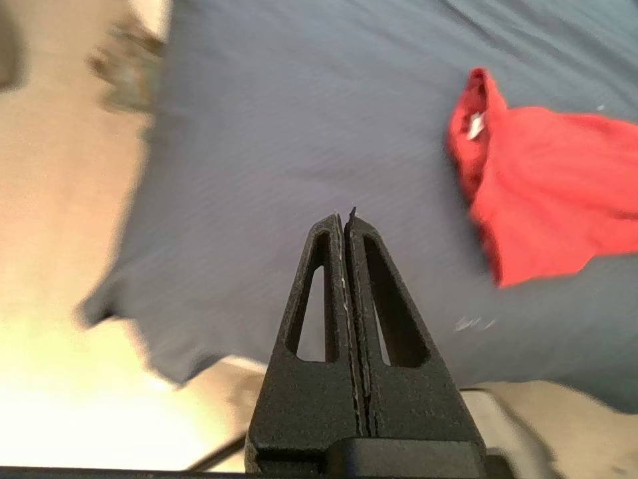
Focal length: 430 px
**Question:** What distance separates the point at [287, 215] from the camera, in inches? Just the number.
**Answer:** 15.7

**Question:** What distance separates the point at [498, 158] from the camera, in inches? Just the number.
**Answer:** 16.4

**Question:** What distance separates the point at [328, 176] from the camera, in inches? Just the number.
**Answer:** 16.5

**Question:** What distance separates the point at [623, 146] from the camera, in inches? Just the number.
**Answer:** 18.0

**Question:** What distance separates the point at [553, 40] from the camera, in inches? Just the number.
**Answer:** 21.9

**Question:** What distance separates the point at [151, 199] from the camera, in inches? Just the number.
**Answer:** 15.7

